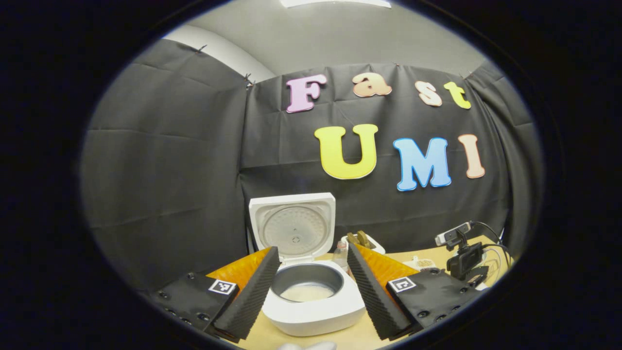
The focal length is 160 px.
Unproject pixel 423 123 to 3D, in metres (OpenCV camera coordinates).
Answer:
(0.672, -0.360, 0.697)

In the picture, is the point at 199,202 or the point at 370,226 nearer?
the point at 199,202

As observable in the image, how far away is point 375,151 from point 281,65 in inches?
100.08

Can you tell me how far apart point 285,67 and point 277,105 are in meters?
1.980

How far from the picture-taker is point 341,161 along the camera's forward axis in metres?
0.829

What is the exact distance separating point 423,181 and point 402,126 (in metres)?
0.374

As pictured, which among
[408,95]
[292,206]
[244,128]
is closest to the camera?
[292,206]

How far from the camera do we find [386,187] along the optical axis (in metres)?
0.762

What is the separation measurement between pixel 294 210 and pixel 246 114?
974 mm

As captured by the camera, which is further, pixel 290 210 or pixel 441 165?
pixel 441 165

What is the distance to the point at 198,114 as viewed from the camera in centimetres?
62.1

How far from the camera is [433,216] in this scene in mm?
658

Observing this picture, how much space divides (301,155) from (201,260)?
0.895 m

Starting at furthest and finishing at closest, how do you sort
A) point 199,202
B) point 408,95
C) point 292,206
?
point 408,95
point 199,202
point 292,206

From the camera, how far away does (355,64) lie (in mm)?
851

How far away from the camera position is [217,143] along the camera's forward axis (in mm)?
777

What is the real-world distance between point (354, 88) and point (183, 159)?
1.095 m

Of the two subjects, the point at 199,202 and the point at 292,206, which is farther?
the point at 199,202

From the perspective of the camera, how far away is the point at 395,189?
74.6 cm

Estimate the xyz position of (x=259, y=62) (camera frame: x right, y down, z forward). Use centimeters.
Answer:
(-87.4, -216.6, 182.6)

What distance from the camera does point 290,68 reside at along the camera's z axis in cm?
210.5

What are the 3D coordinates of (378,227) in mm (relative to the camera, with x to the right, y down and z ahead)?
(375, 323, 766)

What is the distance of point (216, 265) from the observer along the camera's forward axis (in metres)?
0.620
